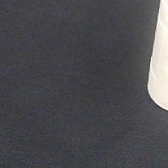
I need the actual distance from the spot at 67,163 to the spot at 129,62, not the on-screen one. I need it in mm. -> Approx. 150 mm.
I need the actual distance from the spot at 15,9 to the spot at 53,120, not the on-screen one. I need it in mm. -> Approx. 179 mm.
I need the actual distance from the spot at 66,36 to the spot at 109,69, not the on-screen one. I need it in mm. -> Approx. 73 mm.
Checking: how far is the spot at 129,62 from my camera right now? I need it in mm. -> Approx. 473 mm.
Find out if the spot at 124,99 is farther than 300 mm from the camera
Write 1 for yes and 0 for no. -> 1
